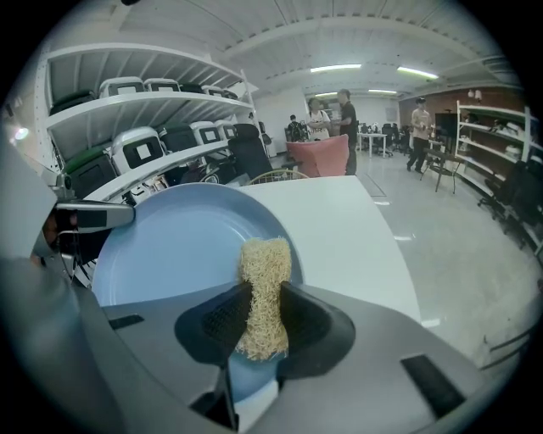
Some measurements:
Work out how far pixel [371, 125] is from the camera's viewpoint.
Answer:
3.2 metres.
How far into the scene is pixel [361, 169], counting from the camera?
Answer:
2.5 metres.
Along the viewing direction, how far away is pixel [244, 175]?
Answer:
1.4 metres.
Can you tell how far pixel [230, 119] is from the camera?
Answer:
1.5 metres.
